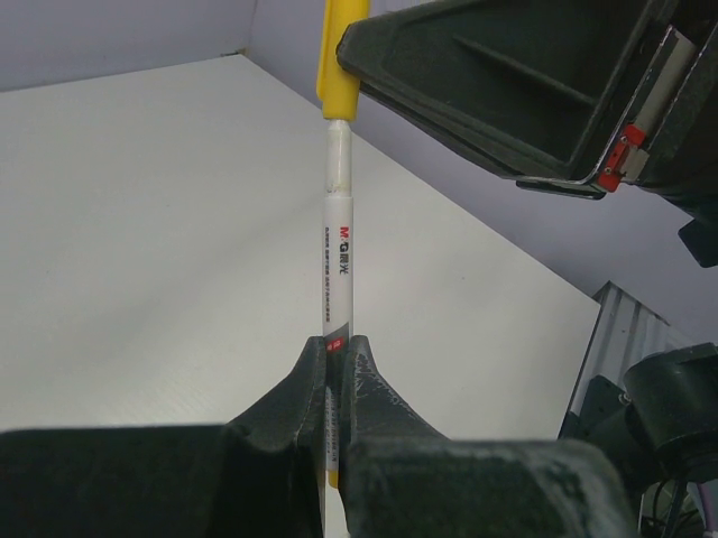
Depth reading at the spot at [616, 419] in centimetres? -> about 39.0 cm
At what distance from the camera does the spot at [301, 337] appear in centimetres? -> about 40.6 cm
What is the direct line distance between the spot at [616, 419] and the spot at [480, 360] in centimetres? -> about 13.3 cm
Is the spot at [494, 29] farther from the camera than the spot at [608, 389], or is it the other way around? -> the spot at [608, 389]
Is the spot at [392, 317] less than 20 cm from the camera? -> no
